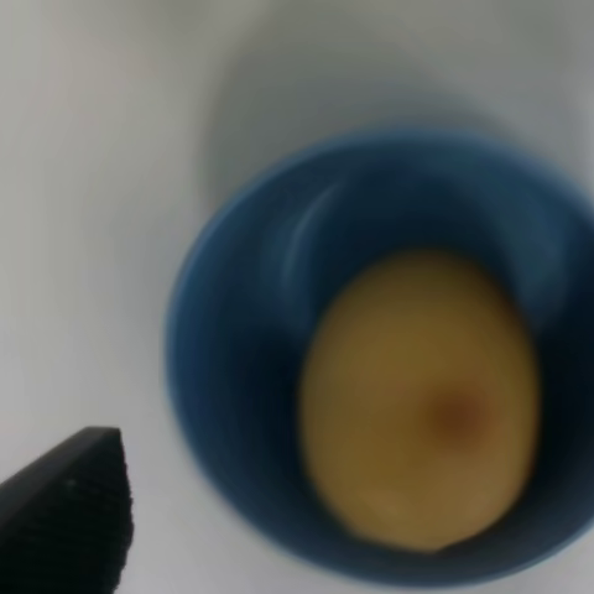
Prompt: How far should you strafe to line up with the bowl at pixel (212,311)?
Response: 0.048 m to the left

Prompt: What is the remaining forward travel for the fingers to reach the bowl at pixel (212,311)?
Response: About 0.080 m

